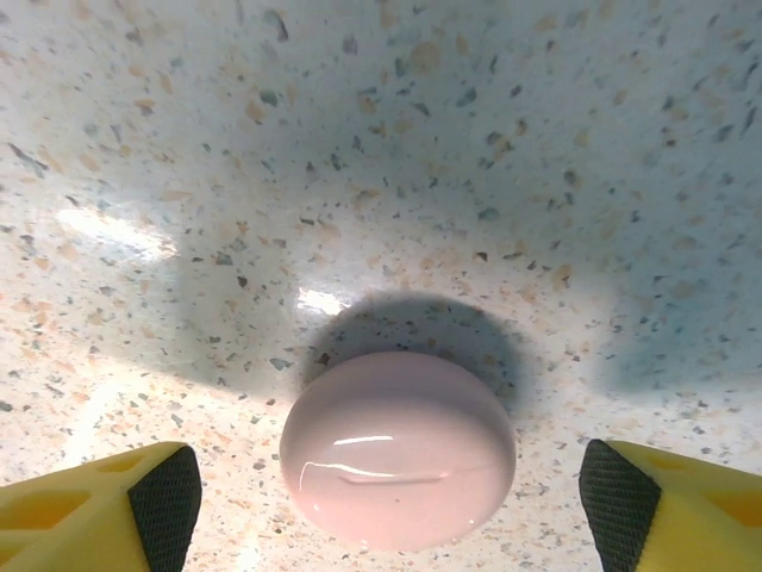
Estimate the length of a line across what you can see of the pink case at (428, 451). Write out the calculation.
True span: about 4.8 cm
Edges: (279, 451), (516, 451)
Span in pixels = 516 - 279 = 237 px
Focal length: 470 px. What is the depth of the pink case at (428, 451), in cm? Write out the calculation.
Depth = focal length * true span / span in pixels = 470 * 4.8 / 237 = 9.5 cm
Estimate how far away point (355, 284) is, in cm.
9.2
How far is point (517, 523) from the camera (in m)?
0.127
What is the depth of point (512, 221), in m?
0.084
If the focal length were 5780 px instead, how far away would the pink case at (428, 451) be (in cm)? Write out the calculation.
Depth = focal length * true span / span in pixels = 5780 * 4.8 / 237 = 117.1 cm
